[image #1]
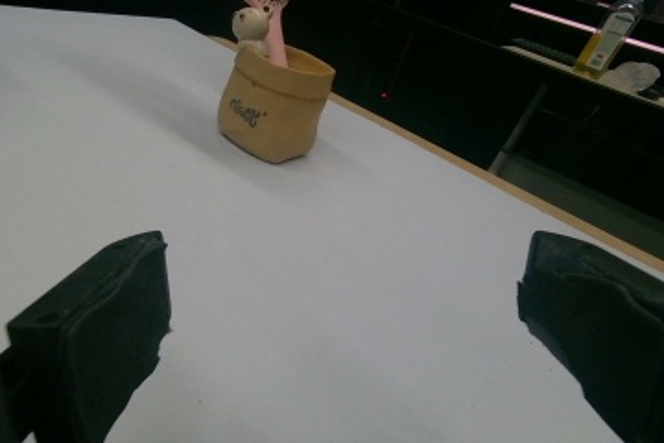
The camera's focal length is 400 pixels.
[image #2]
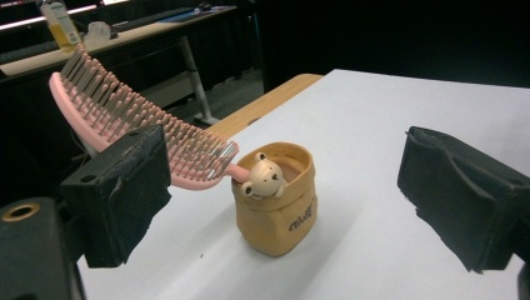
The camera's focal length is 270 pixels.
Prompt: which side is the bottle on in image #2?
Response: left

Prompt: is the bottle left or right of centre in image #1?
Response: right

